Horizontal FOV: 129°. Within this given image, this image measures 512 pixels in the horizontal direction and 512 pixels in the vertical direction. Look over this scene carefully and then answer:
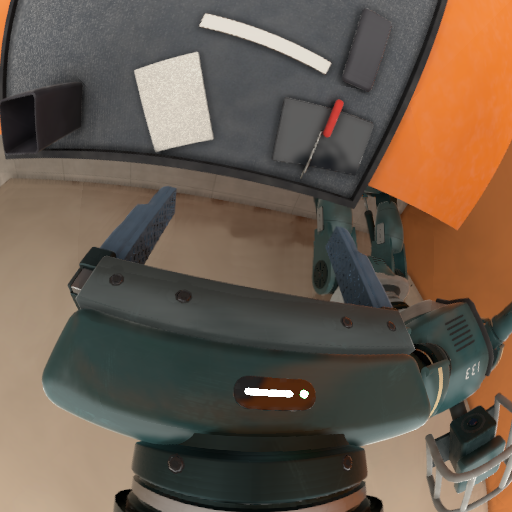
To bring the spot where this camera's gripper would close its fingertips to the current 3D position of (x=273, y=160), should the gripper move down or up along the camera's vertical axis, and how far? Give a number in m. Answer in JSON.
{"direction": "up", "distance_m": 0.148}

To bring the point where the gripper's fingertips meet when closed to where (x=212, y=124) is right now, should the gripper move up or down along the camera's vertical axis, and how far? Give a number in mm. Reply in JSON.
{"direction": "up", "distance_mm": 197}

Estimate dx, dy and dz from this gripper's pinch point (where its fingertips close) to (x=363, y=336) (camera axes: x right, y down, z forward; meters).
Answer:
(0.034, 0.051, -0.087)

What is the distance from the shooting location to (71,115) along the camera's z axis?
240 mm

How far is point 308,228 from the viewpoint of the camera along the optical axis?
1334 mm

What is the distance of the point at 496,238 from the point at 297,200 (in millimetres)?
1221

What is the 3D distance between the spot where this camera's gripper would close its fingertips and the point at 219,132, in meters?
0.278

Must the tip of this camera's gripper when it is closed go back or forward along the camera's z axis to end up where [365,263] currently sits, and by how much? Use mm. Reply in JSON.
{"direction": "back", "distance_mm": 29}

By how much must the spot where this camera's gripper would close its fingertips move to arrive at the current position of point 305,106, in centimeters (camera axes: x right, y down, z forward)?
(8.3, -22.5, 16.6)

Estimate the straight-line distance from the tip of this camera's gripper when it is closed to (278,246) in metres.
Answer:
0.974

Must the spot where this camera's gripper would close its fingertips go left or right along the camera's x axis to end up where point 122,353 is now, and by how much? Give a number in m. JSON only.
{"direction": "left", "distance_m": 0.030}

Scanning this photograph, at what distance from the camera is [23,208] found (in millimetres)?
754

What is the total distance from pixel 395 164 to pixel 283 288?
642mm

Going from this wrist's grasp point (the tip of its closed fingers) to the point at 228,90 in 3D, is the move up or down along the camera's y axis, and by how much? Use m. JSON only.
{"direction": "up", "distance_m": 0.241}

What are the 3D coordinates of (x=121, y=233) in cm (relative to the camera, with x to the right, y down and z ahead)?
(-6.0, -1.0, 8.9)

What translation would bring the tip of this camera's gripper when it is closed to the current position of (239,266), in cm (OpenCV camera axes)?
(-6.9, 6.9, 79.2)

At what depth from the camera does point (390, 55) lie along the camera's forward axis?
24.0cm

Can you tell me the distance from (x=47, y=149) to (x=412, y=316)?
0.855 m

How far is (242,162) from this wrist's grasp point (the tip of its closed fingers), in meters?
0.282

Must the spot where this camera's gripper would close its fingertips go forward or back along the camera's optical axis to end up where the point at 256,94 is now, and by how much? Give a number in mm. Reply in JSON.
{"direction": "forward", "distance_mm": 154}
